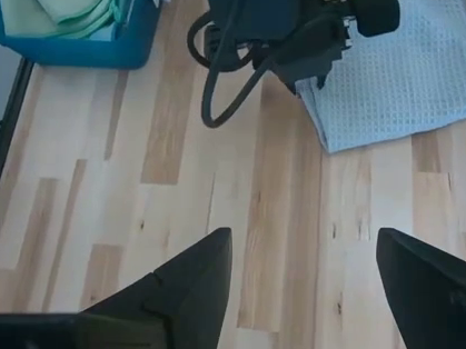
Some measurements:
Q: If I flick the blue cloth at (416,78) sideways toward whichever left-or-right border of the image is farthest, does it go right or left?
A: left
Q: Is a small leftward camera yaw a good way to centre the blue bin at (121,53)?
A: yes
